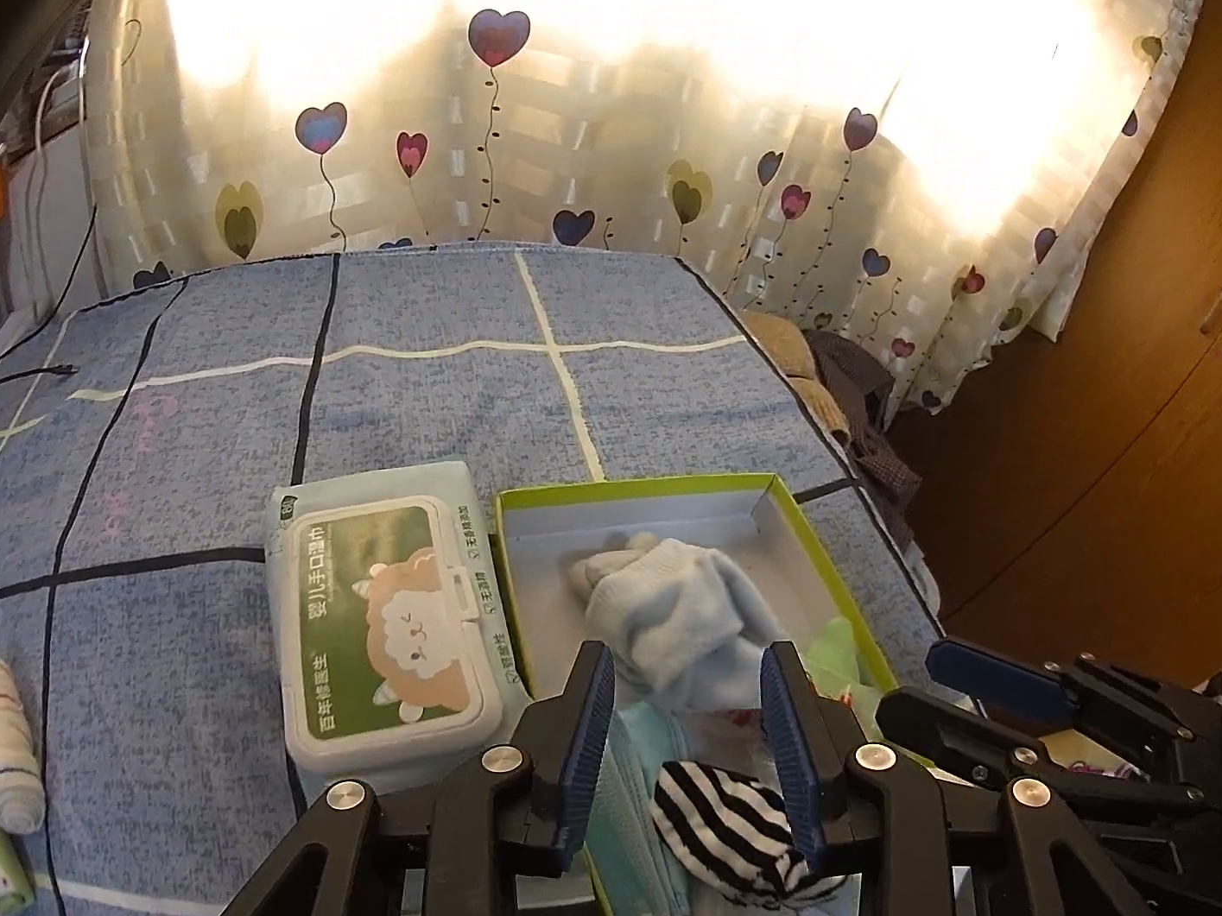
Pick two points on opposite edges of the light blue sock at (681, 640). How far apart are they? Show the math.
Real size ≈ 6.0 cm
Endpoints: (632, 683), (751, 580)
Size in the image = √((751 − 632)² + (683 − 580)²) = 157 px
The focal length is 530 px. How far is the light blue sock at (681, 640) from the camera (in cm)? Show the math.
Distance = focal length × real size ÷ size in the image = 530 × 6.0 ÷ 157 = 20.3 cm
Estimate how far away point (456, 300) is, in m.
0.35
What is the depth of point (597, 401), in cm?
32.6
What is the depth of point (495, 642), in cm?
14.8
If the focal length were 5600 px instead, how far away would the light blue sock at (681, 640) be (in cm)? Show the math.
Distance = focal length × real size ÷ size in the image = 5600 × 6.0 ÷ 157 = 214.0 cm
